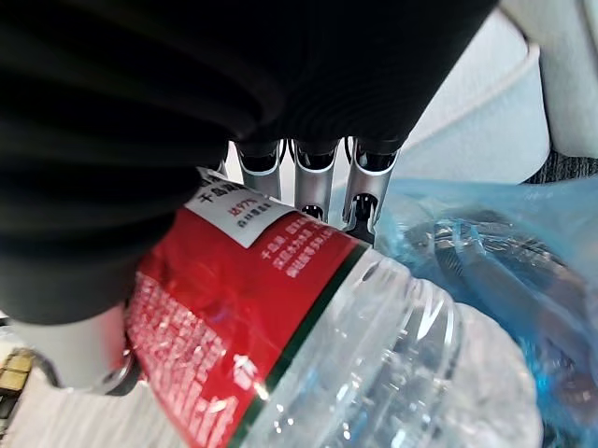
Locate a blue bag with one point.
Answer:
[485,243]

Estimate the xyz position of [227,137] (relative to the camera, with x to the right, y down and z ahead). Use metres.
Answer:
(-0.014, -0.022, 0.063)

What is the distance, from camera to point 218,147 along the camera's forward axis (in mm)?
61

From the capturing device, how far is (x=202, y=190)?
0.089m

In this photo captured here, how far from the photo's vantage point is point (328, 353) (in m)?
0.070

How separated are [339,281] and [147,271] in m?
0.052

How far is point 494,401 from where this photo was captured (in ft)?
0.229

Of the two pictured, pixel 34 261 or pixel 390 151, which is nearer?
pixel 34 261

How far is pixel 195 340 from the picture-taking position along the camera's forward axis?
7.3 cm

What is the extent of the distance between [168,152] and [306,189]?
100 mm

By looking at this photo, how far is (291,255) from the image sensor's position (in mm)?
78

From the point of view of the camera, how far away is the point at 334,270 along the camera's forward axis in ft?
0.249

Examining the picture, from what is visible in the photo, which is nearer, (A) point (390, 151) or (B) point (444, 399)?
(B) point (444, 399)

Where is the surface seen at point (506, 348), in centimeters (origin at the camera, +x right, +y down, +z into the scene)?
(6.2, 3.2, 8.0)

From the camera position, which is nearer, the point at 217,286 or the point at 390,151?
the point at 217,286

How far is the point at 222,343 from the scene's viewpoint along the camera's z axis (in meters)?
0.071

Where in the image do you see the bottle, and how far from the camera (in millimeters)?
(308, 344), 70 millimeters

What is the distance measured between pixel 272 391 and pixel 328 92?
71 millimetres
